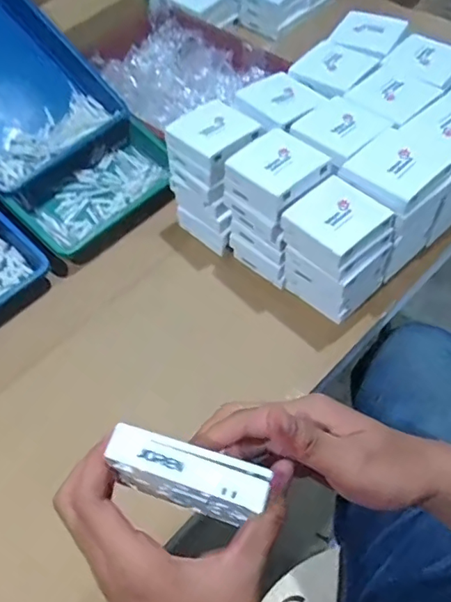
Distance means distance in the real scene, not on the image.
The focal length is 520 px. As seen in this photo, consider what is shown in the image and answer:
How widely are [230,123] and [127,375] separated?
32.6 centimetres

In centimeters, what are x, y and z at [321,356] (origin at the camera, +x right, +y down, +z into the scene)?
(11.3, 6.7, 63.2)

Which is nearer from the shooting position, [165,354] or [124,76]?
[165,354]

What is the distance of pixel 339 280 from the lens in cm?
59.6

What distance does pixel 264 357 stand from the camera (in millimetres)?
642

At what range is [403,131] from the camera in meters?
0.638

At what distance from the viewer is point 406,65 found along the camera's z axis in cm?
71.2

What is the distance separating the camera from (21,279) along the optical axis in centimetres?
66.9

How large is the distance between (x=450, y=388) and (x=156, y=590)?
45.5cm

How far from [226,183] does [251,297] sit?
145mm

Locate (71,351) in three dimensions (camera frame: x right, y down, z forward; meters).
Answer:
(-0.191, 0.062, 0.632)

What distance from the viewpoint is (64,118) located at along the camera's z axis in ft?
2.553

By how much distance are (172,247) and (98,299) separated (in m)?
0.132

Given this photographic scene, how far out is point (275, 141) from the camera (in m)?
0.626

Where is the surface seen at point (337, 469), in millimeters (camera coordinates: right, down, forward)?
(63, 95, 293)

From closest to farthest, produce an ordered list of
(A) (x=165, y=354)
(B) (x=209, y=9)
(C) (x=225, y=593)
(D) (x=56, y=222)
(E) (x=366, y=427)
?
1. (C) (x=225, y=593)
2. (E) (x=366, y=427)
3. (A) (x=165, y=354)
4. (D) (x=56, y=222)
5. (B) (x=209, y=9)

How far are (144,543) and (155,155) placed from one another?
0.632 meters

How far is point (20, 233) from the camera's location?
67.9 cm

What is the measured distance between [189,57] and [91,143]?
9.58 inches

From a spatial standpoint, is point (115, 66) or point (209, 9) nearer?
point (115, 66)

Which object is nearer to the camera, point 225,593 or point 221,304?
point 225,593

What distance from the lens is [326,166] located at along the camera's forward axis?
61.8 cm

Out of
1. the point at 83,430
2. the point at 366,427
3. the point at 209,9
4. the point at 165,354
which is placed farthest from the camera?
the point at 209,9
